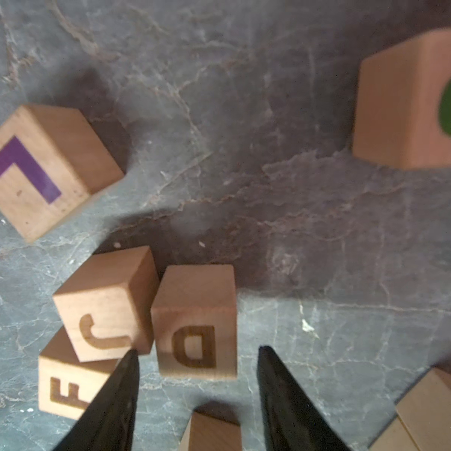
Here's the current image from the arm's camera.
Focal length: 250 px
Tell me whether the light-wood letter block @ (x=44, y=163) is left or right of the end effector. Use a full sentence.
The side of the gripper that the light-wood letter block @ (x=44, y=163) is on is the left.
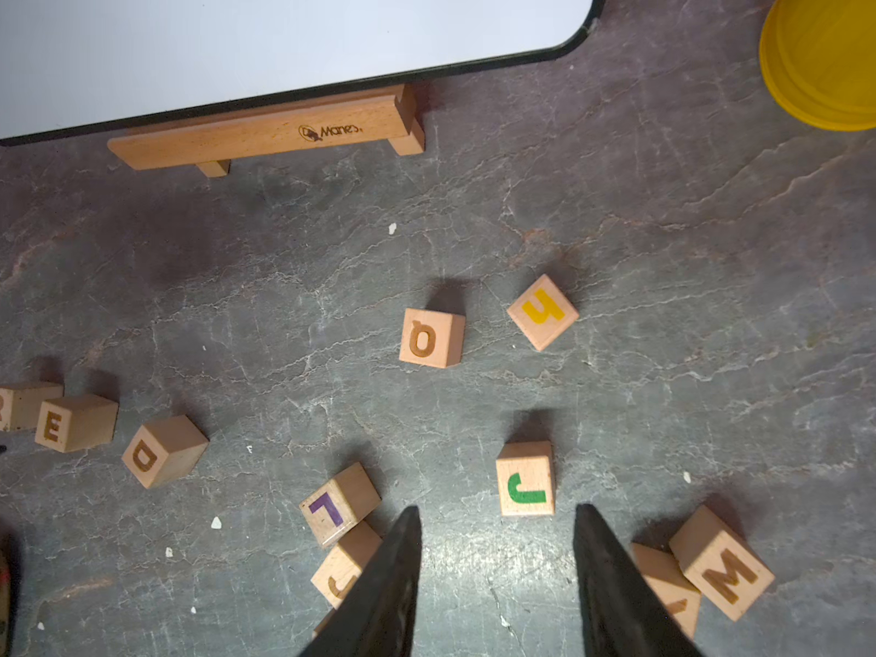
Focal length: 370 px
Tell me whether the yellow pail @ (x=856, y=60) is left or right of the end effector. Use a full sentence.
The side of the gripper that the yellow pail @ (x=856, y=60) is on is the right.
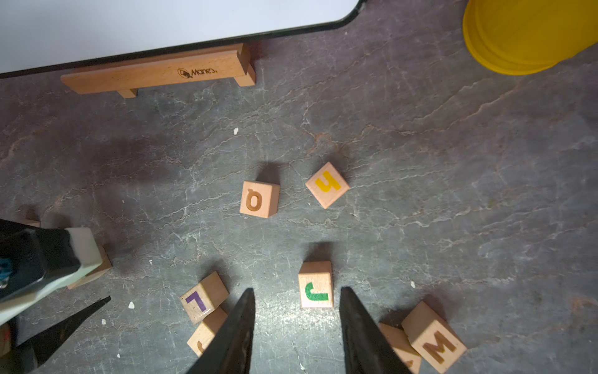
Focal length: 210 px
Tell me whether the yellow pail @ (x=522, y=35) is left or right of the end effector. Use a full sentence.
The side of the gripper that the yellow pail @ (x=522, y=35) is on is the right.
